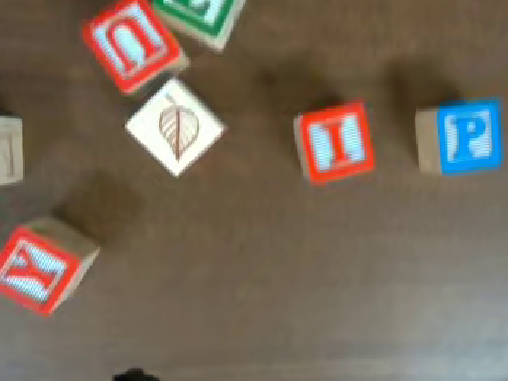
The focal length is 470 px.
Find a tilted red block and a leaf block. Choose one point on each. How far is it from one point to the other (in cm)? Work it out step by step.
Tilted red block: at (42, 266), depth ≈ 20.5 cm
Leaf block: at (175, 128), depth ≈ 20.2 cm
Offset in the image plane ≈ 8.4 cm
Depth offset = 20.5 - 20.2 = 0.3 cm
Distance = √(offset in the image plane² + depth offset²) = √(8.4² + 0.3²) = 8.4 cm
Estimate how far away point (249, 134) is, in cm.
23.7
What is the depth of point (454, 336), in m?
0.28
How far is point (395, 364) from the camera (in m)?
0.27
